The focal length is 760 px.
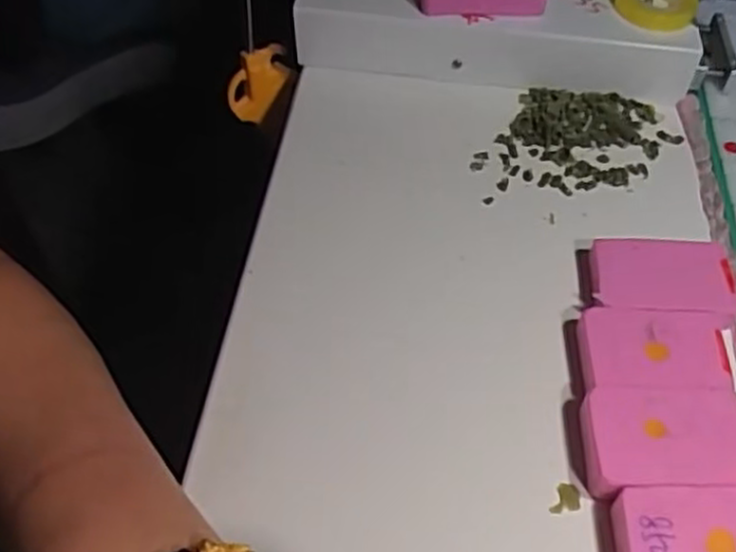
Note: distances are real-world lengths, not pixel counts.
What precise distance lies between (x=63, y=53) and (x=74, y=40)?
0.021m

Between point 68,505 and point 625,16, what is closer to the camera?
point 68,505

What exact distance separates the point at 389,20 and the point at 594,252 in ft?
0.645

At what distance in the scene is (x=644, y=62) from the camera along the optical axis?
1.501ft

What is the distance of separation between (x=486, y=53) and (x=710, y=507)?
30.1 cm

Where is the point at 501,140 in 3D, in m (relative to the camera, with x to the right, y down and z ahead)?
(0.083, -0.083, 0.456)

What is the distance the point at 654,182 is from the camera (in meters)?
0.436

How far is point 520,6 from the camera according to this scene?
45.7 centimetres

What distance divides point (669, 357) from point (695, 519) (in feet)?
0.253

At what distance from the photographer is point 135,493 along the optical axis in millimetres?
249

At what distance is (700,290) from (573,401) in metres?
0.087

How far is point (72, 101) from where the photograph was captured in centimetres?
90.3

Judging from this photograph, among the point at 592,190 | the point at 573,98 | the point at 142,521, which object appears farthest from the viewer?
the point at 573,98

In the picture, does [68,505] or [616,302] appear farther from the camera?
[616,302]

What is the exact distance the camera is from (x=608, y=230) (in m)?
0.406

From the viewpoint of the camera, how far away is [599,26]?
0.462 meters

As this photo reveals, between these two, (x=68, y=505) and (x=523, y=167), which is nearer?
(x=68, y=505)

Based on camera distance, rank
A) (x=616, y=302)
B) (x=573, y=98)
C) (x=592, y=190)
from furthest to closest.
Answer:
(x=573, y=98), (x=592, y=190), (x=616, y=302)

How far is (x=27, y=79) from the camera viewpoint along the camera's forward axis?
0.924 m

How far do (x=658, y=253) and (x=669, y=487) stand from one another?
128 mm

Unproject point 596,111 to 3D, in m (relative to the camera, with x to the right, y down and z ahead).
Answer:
(0.149, -0.107, 0.473)

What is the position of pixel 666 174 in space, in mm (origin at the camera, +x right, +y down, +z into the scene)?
(180, -62, 438)

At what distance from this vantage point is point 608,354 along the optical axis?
1.130 ft
